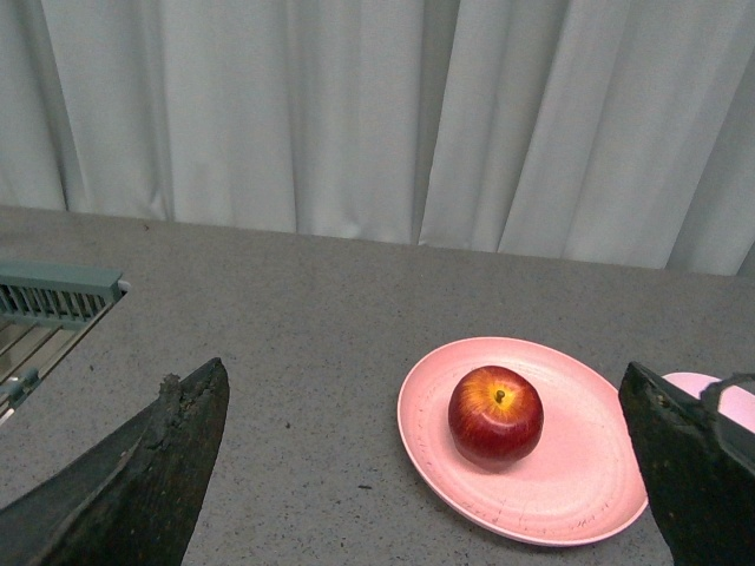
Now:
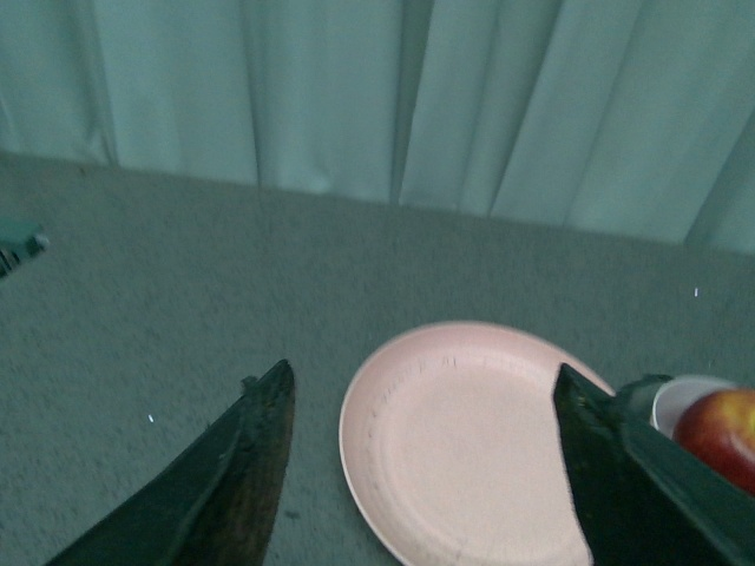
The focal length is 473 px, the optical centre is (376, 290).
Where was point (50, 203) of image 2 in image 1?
[124, 254]
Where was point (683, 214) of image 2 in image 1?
[662, 243]
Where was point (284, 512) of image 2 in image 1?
[359, 486]
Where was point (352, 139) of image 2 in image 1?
[378, 192]
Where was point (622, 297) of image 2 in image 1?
[615, 314]
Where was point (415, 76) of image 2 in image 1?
[430, 138]
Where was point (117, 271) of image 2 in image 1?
[191, 307]
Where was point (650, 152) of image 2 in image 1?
[629, 193]
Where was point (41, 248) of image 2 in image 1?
[122, 290]
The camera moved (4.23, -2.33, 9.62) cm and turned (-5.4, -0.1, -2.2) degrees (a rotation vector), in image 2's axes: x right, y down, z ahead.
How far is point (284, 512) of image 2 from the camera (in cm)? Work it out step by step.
In image 1: (359, 486)
Lens distortion: small
With the camera's turn undone = (359, 486) rotated by (5.4, 0.1, 2.2) degrees = (354, 435)
Parallax in y = 435 - 512 = -77 px
Pixels from centre = 435 - 290 = 145 px
Depth = (focal length * move down - pixels from centre * move ahead) / parallax = (473 * (-2.33) - 145 * 9.62) / (-77) = (-1102.09 - 1394.9) / (-77) = -2496.99 / (-77) = 32.4 cm
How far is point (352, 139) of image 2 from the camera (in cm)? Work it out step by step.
In image 1: (378, 192)
Lens distortion: small
With the camera's turn undone = (378, 192) rotated by (5.4, 0.1, 2.2) degrees = (384, 145)
Parallax in x = 384 - 352 = 32 px
Pixels from centre = 384 - 376 = 8 px
Depth = (focal length * move right - pixels from centre * move ahead) / parallax = (473 * 4.23 - 8 * 9.62) / 32 = (2000.79 - 76.96) / 32 = 1923.83 / 32 = 60.1 cm
